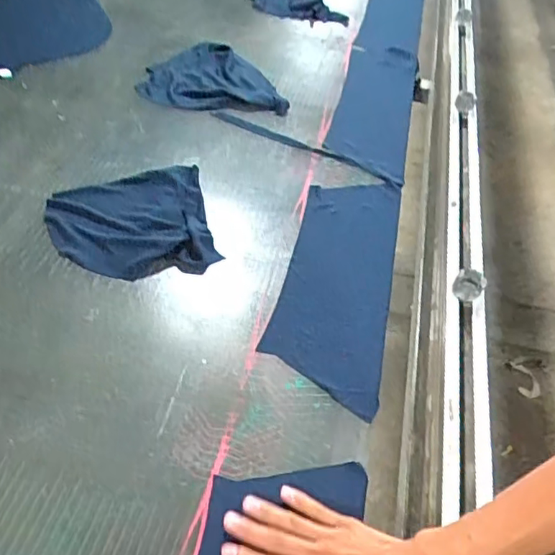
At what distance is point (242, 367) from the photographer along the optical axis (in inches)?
26.18

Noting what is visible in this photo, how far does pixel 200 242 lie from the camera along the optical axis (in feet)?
2.55

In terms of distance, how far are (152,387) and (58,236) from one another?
272mm

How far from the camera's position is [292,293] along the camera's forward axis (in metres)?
0.76

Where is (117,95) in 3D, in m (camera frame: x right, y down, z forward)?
(-0.286, -0.324, 1.008)

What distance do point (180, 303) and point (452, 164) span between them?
0.54m

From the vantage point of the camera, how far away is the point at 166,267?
2.434 ft

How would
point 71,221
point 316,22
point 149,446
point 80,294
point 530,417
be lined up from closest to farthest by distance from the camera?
1. point 149,446
2. point 80,294
3. point 71,221
4. point 316,22
5. point 530,417

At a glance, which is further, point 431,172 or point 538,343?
point 538,343

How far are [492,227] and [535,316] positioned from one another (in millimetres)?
323

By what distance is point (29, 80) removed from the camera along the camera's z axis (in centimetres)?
103.0

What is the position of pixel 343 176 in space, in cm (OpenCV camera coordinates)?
(10.9, -16.5, 92.3)

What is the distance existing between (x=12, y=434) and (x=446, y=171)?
75.8cm

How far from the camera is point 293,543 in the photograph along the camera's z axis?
0.52 metres

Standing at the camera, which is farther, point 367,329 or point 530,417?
point 530,417

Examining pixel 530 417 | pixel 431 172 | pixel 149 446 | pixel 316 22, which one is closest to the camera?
pixel 149 446

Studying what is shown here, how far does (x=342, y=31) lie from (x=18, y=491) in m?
1.10

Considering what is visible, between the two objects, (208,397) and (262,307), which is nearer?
(208,397)

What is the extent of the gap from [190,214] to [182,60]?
1.350 ft

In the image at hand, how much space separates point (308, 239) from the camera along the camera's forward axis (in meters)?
0.83

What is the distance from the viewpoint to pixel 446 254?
851 mm

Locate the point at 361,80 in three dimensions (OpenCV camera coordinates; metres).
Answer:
(0.168, -0.391, 1.123)

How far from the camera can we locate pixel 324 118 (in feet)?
3.29
